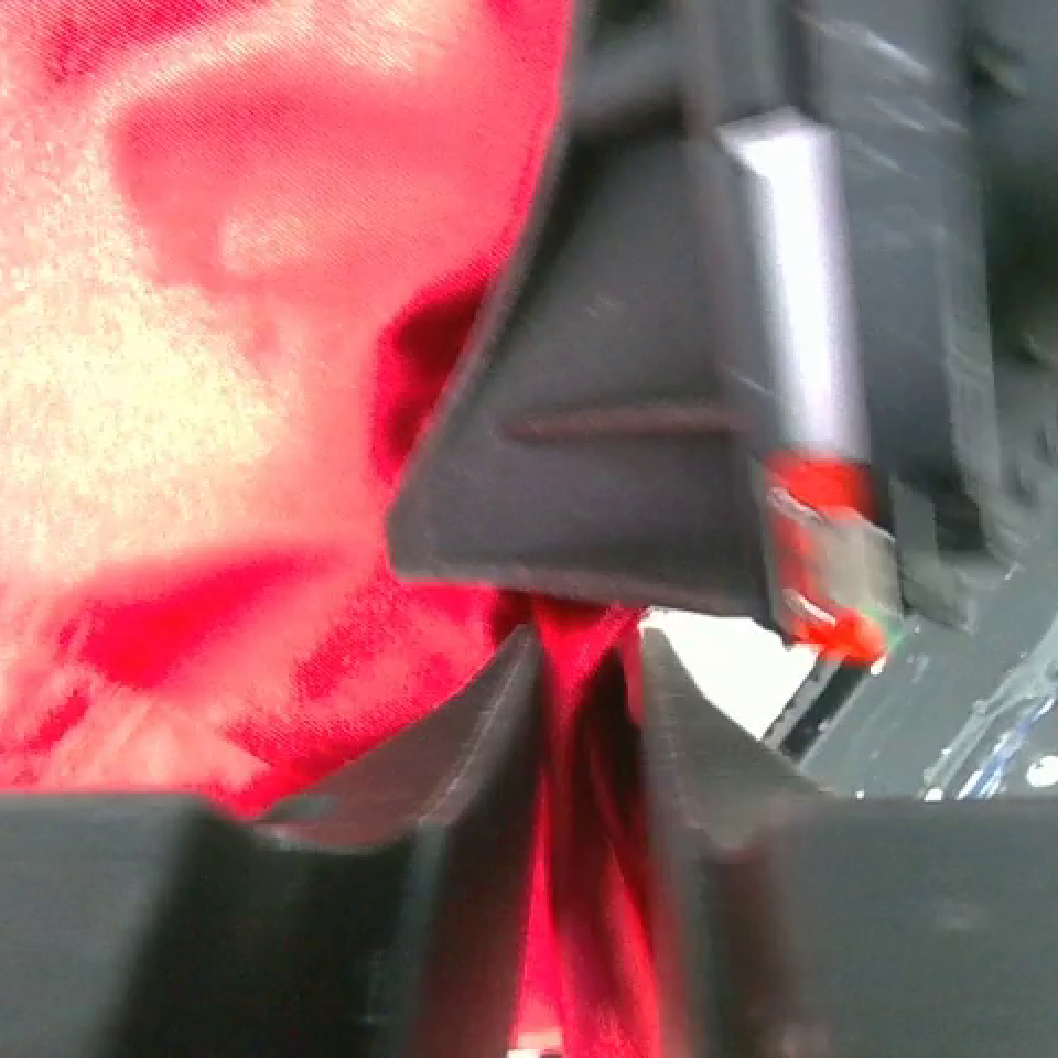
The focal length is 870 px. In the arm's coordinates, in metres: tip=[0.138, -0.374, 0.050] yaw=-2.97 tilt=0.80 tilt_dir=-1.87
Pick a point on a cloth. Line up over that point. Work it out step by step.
Cloth: pixel (219, 225)
Spot straight below the gripper: (592, 648)
Offset right in the image ≈ -0.053 m
Offset up in the image ≈ 0.071 m
Image right, in the arm's axes = (cos(yaw), sin(yaw)) = (cos(-2.97), sin(-2.97)) = (-0.985, -0.171)
Image up, in the arm's axes = (-sin(yaw), cos(yaw)) = (0.171, -0.985)
Move = offset right × image right + offset up × image up = -0.053 × (-0.985, -0.171) + 0.071 × (0.171, -0.985) = (0.064, -0.061) m
New position = tip + move = (0.138, -0.374) + (0.064, -0.061) = (0.202, -0.435) m
Length of the move = √(0.064² + (-0.061)²) = 0.088 m
Lined up already (within 0.02 m)? 0.088 ≥ 0.02, so no
